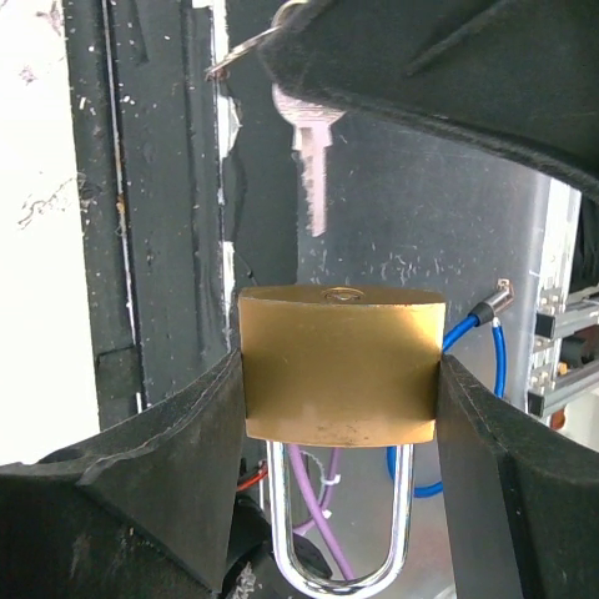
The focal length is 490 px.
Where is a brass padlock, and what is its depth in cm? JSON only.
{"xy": [342, 361], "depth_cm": 13.1}
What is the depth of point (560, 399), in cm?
71.2
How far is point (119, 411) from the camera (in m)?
0.330
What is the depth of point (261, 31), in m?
0.332
